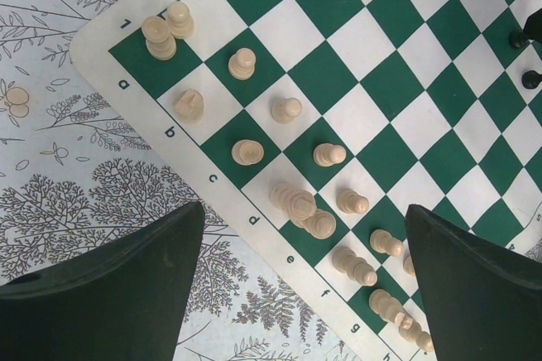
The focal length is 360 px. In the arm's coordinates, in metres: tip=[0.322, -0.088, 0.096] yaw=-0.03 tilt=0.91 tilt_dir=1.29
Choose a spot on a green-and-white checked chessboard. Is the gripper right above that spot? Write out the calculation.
Green-and-white checked chessboard: pixel (376, 37)
Going straight down, the gripper lands at: (269, 196)
Gap right in the image ≈ 0.078 m
Gap up in the image ≈ 0.111 m
Image right, in the arm's axes = (cos(yaw), sin(yaw)) = (cos(-0.03), sin(-0.03)) = (1.000, -0.030)
Image up, in the arm's axes = (-sin(yaw), cos(yaw)) = (0.030, 1.000)
Move = gap right * image right + gap up * image up = 0.078 * (1.000, -0.030) + 0.111 * (0.030, 1.000) = (0.081, 0.109) m
Goal = tip + move = (0.322, -0.088) + (0.081, 0.109) = (0.403, 0.021) m
Length of the move = sqrt(0.081^2 + 0.109^2) = 0.136 m
Lined up (within 0.02 m)? 0.136 >= 0.02, so no
